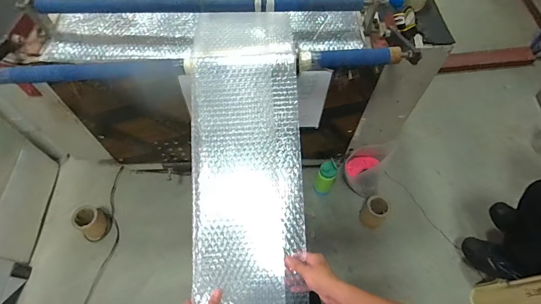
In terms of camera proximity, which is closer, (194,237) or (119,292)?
(194,237)

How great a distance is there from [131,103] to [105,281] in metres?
0.732

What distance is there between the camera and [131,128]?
3.695 feet

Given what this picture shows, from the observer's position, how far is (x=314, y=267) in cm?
57.5

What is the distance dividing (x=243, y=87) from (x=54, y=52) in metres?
0.530

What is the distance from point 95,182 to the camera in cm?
145.5

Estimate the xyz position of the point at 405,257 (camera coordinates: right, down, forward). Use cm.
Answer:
(55.0, 42.8, 129.4)

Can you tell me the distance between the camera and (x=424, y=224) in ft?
4.562

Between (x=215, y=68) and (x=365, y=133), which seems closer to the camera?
(x=215, y=68)

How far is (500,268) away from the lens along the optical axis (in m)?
1.131

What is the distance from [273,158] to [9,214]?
1.143 meters

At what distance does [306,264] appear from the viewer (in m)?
0.596

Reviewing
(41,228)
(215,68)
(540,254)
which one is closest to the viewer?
(215,68)

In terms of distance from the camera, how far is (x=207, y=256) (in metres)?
0.612

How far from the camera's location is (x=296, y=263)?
0.605 meters

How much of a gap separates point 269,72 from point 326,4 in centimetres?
25.2

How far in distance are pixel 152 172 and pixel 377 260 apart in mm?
1000

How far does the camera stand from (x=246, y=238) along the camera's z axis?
623 millimetres

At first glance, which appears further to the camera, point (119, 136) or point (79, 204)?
point (79, 204)

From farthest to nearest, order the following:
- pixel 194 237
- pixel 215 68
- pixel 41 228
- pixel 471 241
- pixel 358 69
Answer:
1. pixel 41 228
2. pixel 471 241
3. pixel 358 69
4. pixel 215 68
5. pixel 194 237

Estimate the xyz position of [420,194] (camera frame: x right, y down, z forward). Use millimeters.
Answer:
(659, 185, 1397)

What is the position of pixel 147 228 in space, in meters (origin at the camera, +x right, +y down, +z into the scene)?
(-0.506, 0.314, 1.314)

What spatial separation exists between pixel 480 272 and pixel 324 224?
634 millimetres
